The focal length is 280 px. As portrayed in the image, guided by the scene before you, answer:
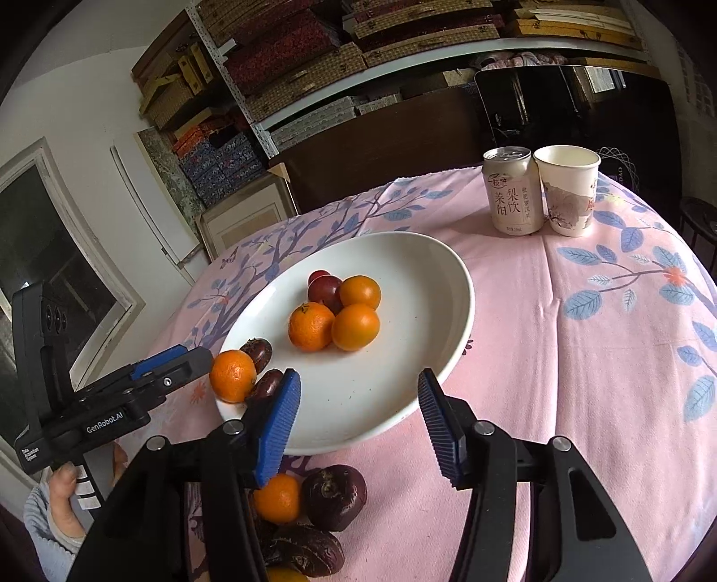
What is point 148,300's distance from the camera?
108.9 centimetres

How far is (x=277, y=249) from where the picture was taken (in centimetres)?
50.5

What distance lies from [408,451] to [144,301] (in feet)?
4.718

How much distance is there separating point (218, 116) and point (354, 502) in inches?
71.58

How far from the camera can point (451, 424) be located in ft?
0.252

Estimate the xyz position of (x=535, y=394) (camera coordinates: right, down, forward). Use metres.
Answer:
(0.114, 0.058, 0.147)

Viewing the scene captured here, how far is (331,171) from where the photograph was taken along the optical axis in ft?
3.470

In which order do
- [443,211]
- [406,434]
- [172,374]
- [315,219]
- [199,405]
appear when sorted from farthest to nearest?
[315,219]
[443,211]
[199,405]
[406,434]
[172,374]

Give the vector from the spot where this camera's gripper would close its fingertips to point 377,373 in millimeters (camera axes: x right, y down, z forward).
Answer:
(12, 16, 81)

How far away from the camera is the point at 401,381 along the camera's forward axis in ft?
0.639

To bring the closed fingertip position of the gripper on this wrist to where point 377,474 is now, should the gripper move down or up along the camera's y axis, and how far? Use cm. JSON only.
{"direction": "down", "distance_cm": 7.4}

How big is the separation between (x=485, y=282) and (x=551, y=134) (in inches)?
35.30

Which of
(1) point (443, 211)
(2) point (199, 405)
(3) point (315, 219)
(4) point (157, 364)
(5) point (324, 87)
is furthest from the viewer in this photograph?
(5) point (324, 87)

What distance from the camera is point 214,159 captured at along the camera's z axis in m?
1.181

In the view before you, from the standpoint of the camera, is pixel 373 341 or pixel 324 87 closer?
pixel 373 341

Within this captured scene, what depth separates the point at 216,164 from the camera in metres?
1.203

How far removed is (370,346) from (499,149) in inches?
9.97

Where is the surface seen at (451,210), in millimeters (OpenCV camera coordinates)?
(126, -132, 352)

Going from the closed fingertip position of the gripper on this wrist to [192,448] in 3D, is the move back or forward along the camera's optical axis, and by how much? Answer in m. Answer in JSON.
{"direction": "back", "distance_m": 0.063}

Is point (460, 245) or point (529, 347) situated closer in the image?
point (529, 347)

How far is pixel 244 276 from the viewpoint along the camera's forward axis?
480 mm

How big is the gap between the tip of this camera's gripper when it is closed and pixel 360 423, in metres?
0.067

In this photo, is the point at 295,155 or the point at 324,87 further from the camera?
the point at 295,155

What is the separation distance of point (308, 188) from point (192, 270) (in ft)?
2.691

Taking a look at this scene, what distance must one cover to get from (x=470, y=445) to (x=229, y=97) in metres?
1.822

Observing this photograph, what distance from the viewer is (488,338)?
0.195 m

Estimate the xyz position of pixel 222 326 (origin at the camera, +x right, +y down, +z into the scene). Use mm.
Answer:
(-212, 32, 385)
